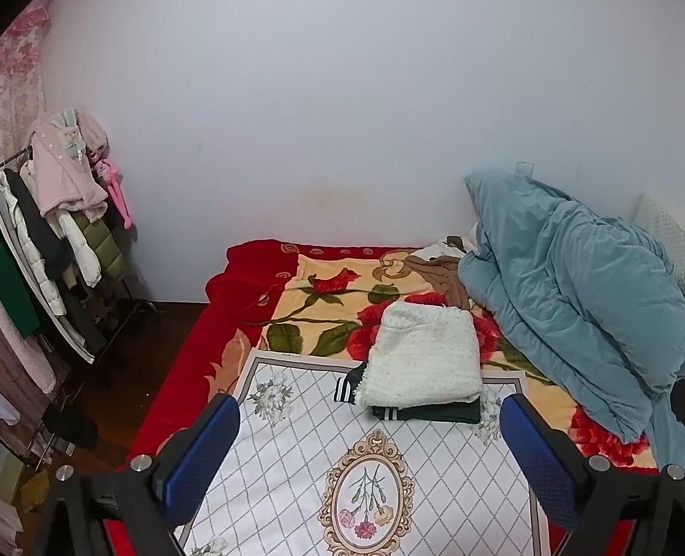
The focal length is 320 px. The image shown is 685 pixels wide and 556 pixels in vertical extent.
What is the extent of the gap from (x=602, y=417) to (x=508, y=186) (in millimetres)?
793

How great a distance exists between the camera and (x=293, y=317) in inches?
41.71

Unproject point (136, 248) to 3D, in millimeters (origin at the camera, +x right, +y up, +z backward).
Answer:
(-1254, 202, -1619)

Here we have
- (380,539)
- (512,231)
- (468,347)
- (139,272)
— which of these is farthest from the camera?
(139,272)

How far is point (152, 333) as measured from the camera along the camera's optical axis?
5.408 feet

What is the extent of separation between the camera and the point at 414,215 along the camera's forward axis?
4.130 feet

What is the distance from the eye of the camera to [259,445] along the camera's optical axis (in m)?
0.685

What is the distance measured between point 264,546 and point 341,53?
4.729ft

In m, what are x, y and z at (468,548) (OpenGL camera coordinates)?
(0.238, -0.521, -0.403)

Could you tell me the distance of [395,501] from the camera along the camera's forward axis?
52.7 cm

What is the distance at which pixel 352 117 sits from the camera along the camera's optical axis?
1.074 metres

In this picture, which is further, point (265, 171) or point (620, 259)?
point (265, 171)

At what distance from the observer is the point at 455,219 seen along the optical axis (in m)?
1.234

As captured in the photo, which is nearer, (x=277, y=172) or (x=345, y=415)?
(x=345, y=415)

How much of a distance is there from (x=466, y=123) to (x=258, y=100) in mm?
797

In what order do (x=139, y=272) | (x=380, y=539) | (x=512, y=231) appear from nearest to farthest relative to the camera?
(x=380, y=539) → (x=512, y=231) → (x=139, y=272)

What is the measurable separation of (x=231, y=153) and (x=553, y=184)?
1.345m

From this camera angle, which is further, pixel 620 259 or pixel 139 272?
pixel 139 272

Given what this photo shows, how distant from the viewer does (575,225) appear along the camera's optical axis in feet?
2.425

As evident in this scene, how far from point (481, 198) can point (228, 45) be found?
1145 millimetres

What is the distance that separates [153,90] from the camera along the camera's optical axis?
1.053m

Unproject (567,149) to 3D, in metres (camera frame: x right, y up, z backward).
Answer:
(0.878, 0.537, -0.941)

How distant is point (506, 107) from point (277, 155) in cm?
91.5
